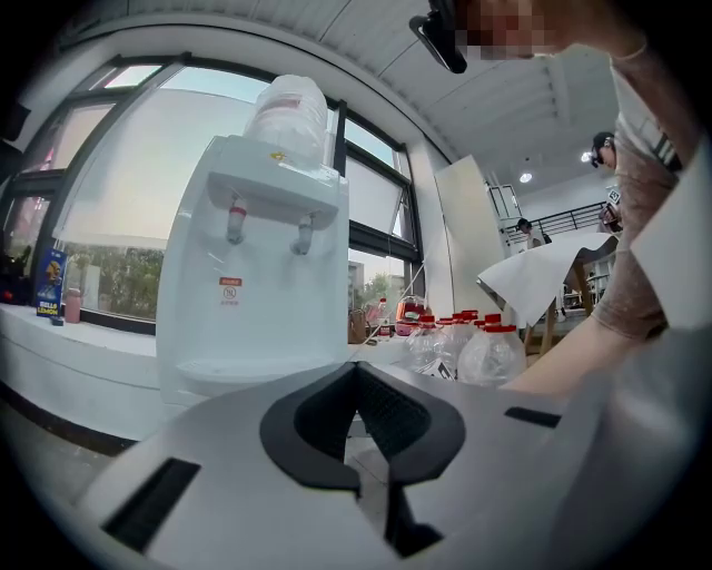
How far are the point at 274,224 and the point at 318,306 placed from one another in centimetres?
16.9

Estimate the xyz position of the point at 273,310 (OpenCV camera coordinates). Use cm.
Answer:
(-13.4, 4.4, 25.6)

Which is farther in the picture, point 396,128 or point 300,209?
point 396,128

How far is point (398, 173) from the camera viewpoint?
1.519 meters

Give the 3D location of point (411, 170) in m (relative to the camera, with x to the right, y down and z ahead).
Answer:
(0.630, -1.271, 1.648)

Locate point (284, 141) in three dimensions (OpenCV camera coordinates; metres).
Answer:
(-0.164, -0.326, 0.304)

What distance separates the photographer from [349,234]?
1041 millimetres

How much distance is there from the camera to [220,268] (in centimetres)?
21.6

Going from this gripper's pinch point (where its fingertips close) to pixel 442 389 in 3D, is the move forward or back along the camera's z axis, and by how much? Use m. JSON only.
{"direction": "back", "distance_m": 0.051}

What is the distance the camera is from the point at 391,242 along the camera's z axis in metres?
1.269

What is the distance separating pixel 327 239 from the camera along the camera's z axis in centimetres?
32.0

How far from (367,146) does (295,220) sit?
70.39 inches

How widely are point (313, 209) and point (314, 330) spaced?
217mm

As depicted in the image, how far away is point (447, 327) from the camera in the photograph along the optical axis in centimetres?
74.3

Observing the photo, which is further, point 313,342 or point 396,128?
point 396,128

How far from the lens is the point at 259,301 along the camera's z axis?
0.809ft

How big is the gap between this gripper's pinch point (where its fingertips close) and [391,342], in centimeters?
70.9

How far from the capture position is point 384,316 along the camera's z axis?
0.873 metres

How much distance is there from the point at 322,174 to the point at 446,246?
4.299ft

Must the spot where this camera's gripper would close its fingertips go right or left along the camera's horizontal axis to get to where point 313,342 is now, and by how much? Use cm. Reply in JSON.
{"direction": "left", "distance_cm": 8.2}

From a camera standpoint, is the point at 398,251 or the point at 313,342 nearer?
the point at 313,342

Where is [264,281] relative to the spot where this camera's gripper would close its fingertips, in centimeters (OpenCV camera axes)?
(-15.7, -5.6, 14.5)

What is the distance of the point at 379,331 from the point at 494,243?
1.029 metres

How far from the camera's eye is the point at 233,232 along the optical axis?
0.204 meters

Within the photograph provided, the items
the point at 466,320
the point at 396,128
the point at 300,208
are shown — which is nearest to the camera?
the point at 300,208

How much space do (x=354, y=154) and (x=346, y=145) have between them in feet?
0.330

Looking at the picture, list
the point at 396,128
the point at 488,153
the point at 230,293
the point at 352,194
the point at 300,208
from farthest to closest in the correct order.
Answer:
1. the point at 488,153
2. the point at 396,128
3. the point at 352,194
4. the point at 300,208
5. the point at 230,293
